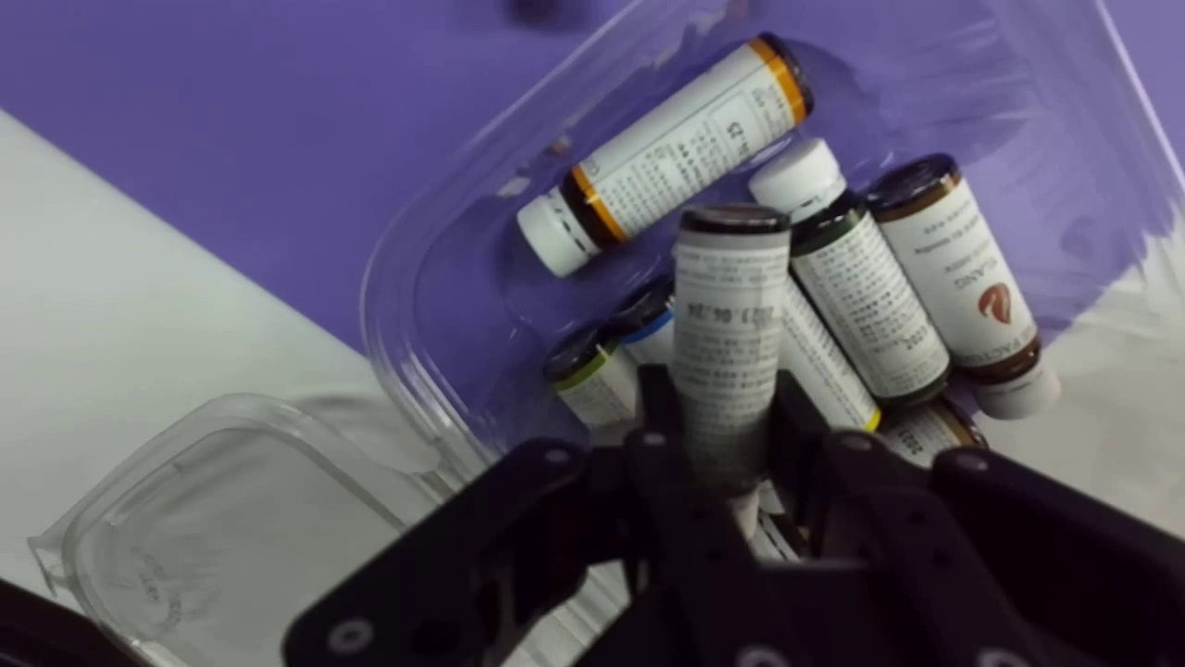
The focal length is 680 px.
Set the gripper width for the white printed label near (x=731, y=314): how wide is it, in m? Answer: I'd put it at 0.022 m.
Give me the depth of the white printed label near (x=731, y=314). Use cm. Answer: Somewhere near 14.3 cm.
